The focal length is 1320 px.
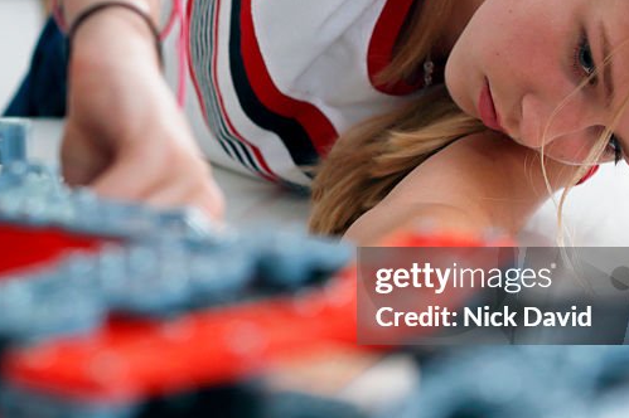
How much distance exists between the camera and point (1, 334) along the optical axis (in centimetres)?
30

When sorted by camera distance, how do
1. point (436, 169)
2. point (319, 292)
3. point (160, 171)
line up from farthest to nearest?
point (436, 169) → point (160, 171) → point (319, 292)

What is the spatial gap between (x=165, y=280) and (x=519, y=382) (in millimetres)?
89

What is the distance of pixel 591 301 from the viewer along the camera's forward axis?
0.50 m

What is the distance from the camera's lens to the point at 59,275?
329 mm

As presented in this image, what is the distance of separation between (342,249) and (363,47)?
61 centimetres

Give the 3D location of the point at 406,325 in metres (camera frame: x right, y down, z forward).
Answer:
(0.03, 0.03, 0.38)

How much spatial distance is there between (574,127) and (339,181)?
16 cm

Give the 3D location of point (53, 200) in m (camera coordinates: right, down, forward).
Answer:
(-0.08, 0.00, 0.42)

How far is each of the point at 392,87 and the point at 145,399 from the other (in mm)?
697

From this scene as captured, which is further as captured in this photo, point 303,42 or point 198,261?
point 303,42

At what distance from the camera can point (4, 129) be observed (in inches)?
21.7

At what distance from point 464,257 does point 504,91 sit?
43cm

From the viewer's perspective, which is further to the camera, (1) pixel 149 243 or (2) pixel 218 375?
(1) pixel 149 243

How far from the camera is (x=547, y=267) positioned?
604 millimetres

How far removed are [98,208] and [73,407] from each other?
139 millimetres

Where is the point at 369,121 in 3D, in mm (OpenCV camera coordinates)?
(40, -64, 964)

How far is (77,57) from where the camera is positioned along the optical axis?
533 mm

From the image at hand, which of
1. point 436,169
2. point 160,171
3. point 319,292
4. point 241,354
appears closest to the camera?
point 241,354

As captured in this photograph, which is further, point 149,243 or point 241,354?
point 149,243

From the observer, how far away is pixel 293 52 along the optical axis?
0.97 meters

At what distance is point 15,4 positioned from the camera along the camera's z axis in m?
1.73

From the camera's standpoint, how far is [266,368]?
0.31 metres
